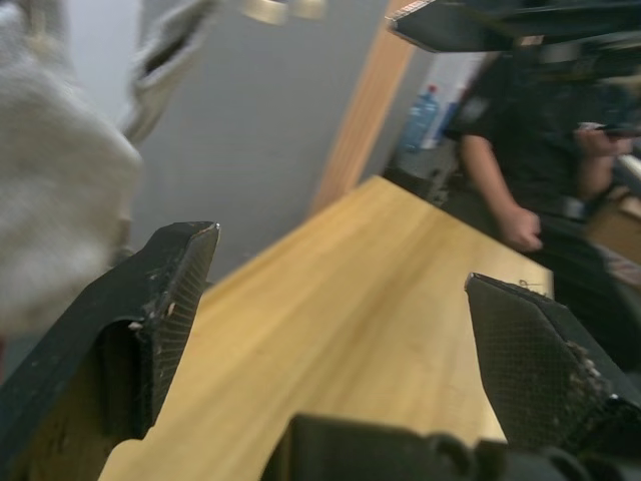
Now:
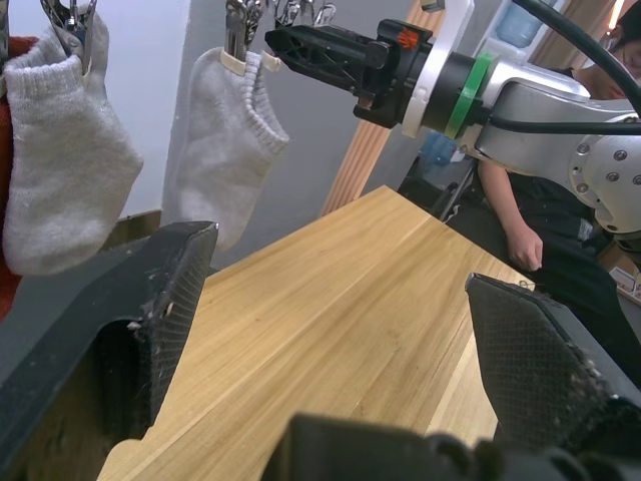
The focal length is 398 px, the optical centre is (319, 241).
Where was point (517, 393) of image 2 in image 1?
on the gripper
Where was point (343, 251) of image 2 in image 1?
[344, 254]
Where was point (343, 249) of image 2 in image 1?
[344, 251]
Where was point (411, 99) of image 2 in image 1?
moved
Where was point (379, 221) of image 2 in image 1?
[377, 216]
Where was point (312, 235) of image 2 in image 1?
[308, 239]
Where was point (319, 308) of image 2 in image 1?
[330, 326]
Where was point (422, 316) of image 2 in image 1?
[445, 323]
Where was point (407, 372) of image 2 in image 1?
[442, 395]
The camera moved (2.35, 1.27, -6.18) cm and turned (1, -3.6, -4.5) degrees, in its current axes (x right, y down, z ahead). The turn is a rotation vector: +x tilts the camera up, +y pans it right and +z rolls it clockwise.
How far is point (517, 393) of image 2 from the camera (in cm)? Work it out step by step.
In image 1: it moves with the camera, so can't triangulate
Depth ≈ 7.7 cm
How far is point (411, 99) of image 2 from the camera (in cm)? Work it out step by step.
In image 1: it moved, so can't triangulate
Depth ≈ 22.1 cm
